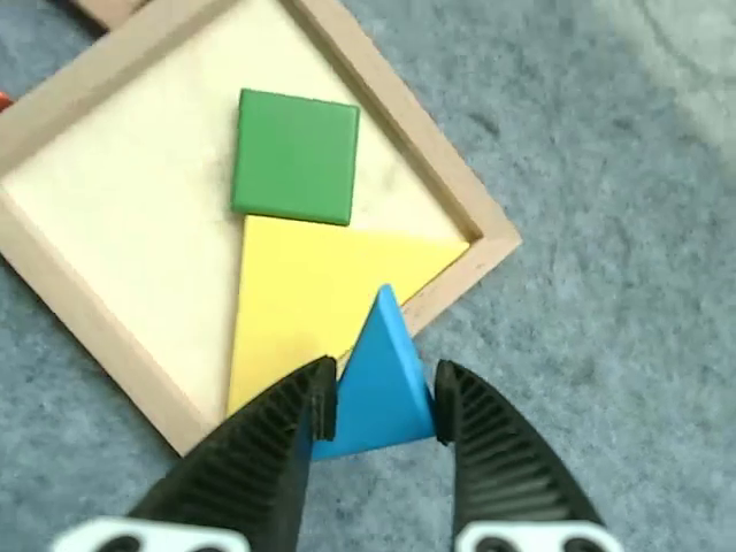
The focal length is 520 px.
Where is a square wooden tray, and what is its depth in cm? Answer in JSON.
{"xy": [483, 235], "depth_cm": 16.3}
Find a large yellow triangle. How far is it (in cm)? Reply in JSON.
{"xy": [300, 300], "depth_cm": 15.3}
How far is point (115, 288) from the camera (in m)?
0.152
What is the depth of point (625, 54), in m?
0.179
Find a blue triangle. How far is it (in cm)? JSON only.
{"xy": [382, 401], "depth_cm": 11.8}
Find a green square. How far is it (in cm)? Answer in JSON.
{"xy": [296, 156], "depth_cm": 15.2}
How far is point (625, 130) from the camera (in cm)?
18.0
